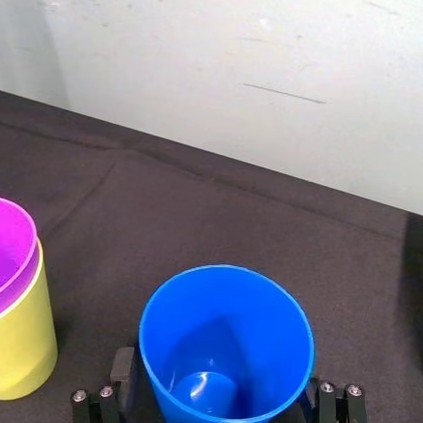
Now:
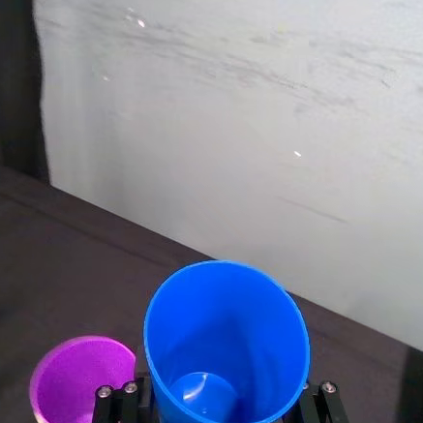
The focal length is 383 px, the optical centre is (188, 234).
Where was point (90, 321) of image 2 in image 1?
hidden
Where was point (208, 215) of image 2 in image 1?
[167, 119]
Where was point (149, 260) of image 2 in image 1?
[85, 147]
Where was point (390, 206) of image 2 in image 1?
[373, 75]
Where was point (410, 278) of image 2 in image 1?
[397, 161]
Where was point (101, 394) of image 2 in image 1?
on the gripper
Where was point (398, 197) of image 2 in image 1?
[382, 62]
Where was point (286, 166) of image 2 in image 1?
[250, 42]
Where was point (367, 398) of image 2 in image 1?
[363, 270]
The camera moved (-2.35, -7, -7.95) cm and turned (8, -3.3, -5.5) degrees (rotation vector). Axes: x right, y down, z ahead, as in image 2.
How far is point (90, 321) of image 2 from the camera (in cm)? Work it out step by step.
Match in image 1: hidden, so can't triangulate
Depth by eye ≈ 37.4 cm
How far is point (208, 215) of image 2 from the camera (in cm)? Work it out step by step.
Match in image 1: (167, 119)
Lens distortion: small
Without the rotation = (167, 119) rotated by (-8, 3.3, 5.5) degrees = (198, 175)
Parallax in y = 175 − 215 = -40 px
Pixels from centre = 175 − 234 = -59 px
Depth = (focal length × move down − pixels from centre × move ahead) / parallax = (383 × (-7) − (-59) × (-7.95)) / (-40) = (-2681 − 469.05) / (-40) = -3150.05 / (-40) = 78.8 cm
